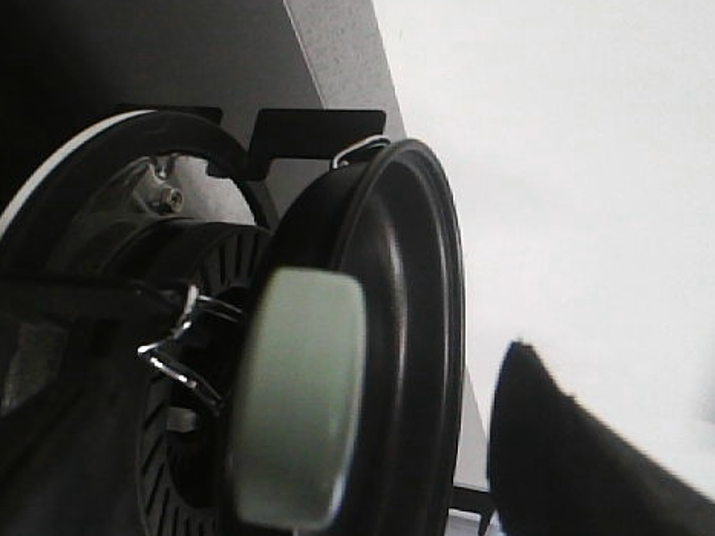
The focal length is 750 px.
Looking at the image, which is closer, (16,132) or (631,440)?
(16,132)

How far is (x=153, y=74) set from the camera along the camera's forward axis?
249 millimetres

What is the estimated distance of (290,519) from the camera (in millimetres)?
125

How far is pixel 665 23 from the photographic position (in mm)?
407

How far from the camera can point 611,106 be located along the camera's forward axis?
0.466 m

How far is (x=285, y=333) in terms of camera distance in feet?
0.419

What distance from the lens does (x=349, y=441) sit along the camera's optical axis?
124 millimetres

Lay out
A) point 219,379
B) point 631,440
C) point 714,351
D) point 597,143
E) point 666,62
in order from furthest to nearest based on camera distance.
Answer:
point 631,440 → point 714,351 → point 597,143 → point 666,62 → point 219,379

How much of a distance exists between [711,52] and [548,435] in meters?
0.387

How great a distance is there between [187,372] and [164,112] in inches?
3.44

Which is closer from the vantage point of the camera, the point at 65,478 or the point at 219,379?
the point at 65,478

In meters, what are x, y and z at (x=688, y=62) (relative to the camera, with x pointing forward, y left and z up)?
(0.424, -0.183, 0.114)

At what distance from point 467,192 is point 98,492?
1.650 feet

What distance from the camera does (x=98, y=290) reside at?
0.473 ft

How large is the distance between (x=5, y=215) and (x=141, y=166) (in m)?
0.052

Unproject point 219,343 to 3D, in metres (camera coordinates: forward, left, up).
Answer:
(0.222, 0.041, -0.022)

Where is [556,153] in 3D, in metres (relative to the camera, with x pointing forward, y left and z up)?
(0.515, -0.135, 0.078)

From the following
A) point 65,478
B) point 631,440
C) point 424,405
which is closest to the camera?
point 65,478

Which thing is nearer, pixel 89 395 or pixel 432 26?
pixel 89 395

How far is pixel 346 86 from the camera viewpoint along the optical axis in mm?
423

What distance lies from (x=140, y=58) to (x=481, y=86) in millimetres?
286

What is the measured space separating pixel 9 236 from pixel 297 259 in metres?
0.070

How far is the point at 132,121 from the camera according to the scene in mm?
216
